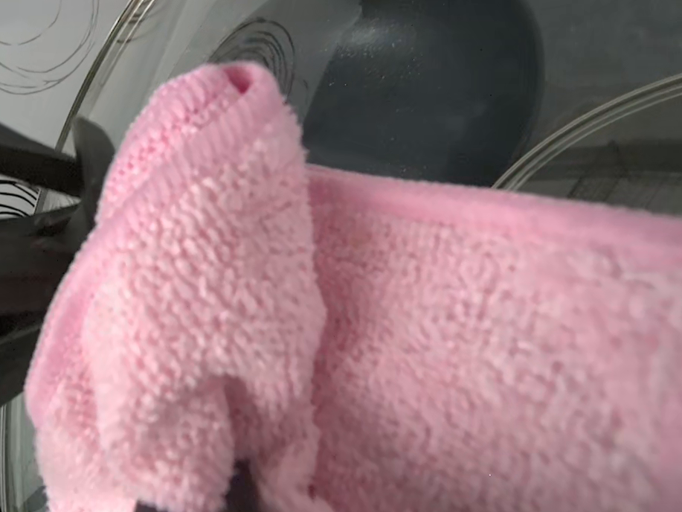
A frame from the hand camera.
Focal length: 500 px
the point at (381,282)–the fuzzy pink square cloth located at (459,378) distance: 0.02 m.
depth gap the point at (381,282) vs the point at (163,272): 0.04 m.
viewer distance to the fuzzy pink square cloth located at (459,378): 0.10 m.
